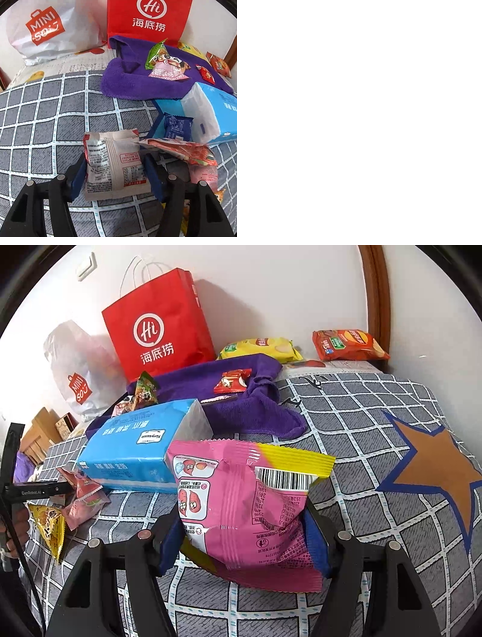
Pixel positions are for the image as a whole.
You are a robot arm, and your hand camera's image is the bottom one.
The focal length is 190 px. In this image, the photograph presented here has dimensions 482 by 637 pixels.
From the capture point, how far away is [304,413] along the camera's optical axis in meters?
0.209

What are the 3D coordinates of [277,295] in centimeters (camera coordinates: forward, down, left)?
(34.4, -39.1, -8.4)

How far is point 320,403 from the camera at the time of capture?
0.730ft

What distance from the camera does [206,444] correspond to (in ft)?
0.377

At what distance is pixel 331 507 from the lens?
0.124 meters

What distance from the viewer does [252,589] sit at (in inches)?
3.67

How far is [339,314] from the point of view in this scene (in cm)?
35.6

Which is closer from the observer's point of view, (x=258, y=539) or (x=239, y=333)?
(x=258, y=539)

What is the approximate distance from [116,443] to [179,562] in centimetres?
12.5

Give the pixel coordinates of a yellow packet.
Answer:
(49,525)

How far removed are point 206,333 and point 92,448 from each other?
0.368m

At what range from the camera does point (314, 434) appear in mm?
183

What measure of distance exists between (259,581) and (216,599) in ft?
0.118

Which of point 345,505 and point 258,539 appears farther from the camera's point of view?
point 345,505

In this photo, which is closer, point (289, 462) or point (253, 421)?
point (289, 462)

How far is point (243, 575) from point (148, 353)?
1.511 ft

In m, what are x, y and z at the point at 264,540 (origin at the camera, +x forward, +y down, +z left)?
(0.080, 0.042, -0.009)

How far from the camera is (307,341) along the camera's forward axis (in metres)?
0.426
